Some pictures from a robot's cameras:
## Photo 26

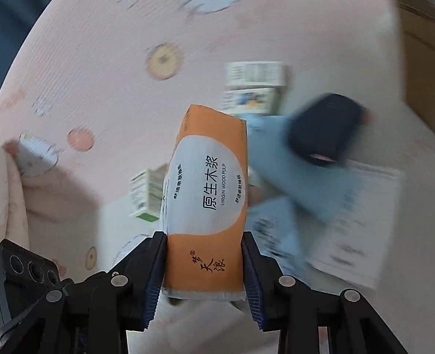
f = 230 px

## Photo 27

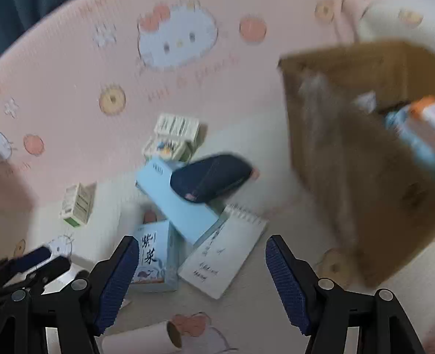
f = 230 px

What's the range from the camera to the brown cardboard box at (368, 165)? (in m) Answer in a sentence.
It's about 0.172 m away.
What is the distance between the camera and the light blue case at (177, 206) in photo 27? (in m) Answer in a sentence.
The depth is 0.342 m.
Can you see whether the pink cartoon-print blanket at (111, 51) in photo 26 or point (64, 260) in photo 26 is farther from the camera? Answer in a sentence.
Point (64, 260) in photo 26 sits farther back.
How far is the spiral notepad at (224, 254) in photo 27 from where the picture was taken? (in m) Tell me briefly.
Somewhere near 0.313 m.
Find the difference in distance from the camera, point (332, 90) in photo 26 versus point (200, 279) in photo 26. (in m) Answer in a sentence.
Point (332, 90) in photo 26 is farther by 0.196 m.
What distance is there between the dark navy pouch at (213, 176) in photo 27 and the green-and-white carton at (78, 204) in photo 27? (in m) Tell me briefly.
Somewhere around 0.309 m.
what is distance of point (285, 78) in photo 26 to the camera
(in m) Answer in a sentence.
I'd say 0.349 m.
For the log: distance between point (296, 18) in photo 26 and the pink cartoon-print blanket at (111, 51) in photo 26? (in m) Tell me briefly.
About 0.338 m.
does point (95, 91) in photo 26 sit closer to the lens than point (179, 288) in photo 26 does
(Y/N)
N.
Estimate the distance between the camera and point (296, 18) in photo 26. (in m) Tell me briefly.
About 0.299 m.
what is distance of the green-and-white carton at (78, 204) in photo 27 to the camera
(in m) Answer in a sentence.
I'd estimate 0.420 m.
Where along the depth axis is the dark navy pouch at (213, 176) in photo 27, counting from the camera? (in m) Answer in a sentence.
The dark navy pouch at (213, 176) in photo 27 sits about 0.346 m away.
